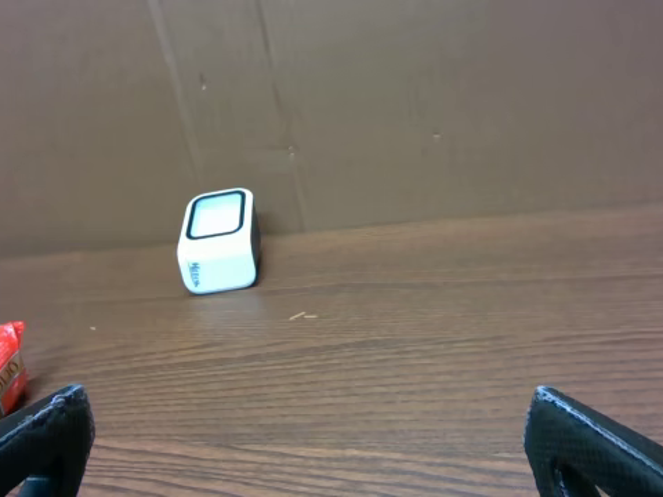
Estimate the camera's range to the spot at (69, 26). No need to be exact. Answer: 586mm
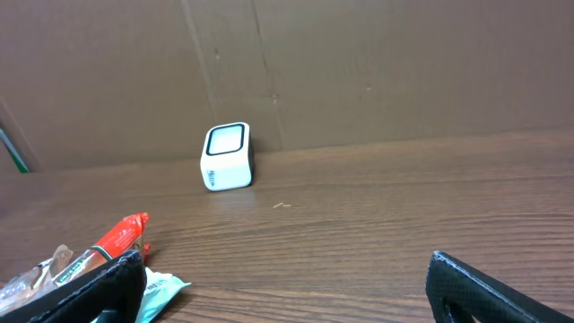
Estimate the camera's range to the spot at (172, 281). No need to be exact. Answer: 321mm
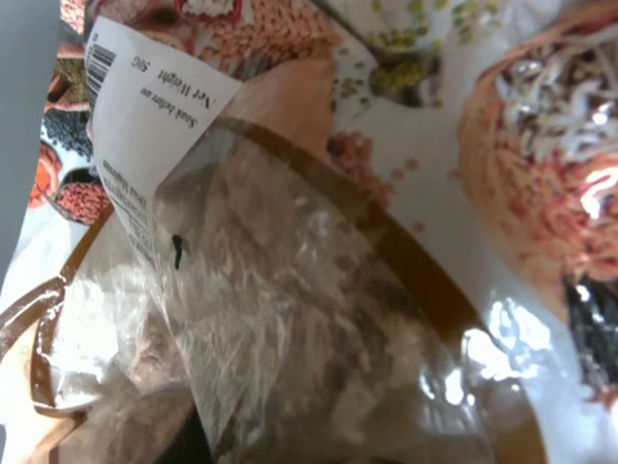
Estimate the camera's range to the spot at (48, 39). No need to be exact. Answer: 106mm
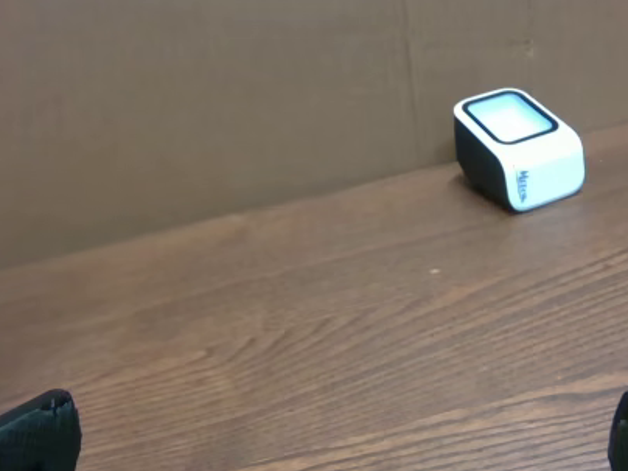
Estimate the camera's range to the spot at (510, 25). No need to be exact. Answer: 572mm
